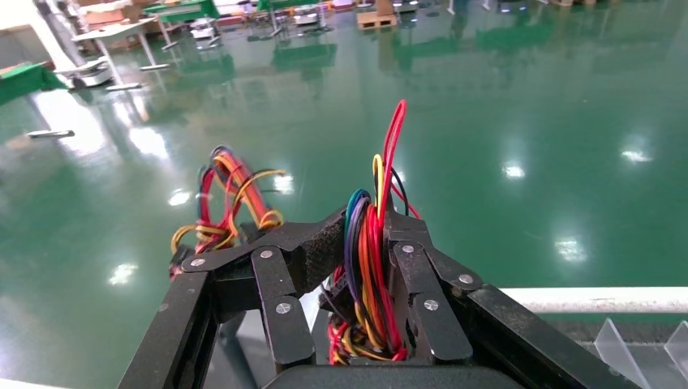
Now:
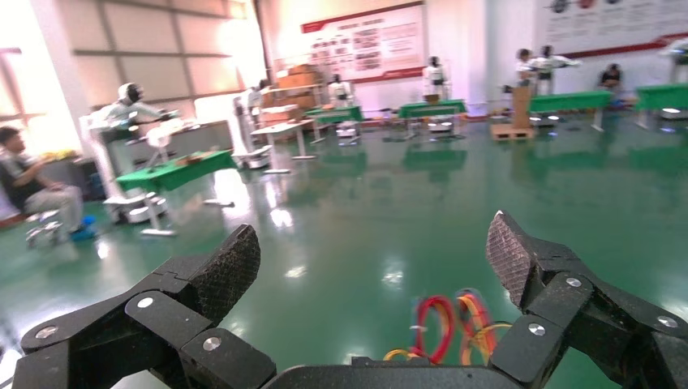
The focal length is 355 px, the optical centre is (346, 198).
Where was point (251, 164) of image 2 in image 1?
[86, 82]
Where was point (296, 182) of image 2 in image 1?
[153, 98]
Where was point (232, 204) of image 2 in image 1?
[71, 133]
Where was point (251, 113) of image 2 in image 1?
[66, 12]
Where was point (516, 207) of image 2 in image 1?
[388, 97]
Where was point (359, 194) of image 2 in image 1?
[228, 102]
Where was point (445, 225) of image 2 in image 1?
[319, 123]
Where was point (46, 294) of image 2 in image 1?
out of view
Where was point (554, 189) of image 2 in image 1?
[417, 75]
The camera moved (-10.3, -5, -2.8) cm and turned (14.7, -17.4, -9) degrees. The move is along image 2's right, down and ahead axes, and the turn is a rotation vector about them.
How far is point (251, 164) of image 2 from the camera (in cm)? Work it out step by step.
In image 1: (86, 82)
Lens distortion: small
Corrected for the turn = (86, 82) rotated by (-14.7, 17.4, 9) degrees = (244, 162)
Disparity in x = 244 − 251 = -7 px, too small to triangulate
Depth by eye ≈ 519.0 cm
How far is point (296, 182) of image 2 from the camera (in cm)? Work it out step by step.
In image 1: (153, 98)
Lens distortion: small
Corrected for the turn = (153, 98) rotated by (-14.7, 17.4, 9) degrees = (290, 180)
Disparity in x = 290 − 296 = -6 px, too small to triangulate
Depth by eye ≈ 442.8 cm
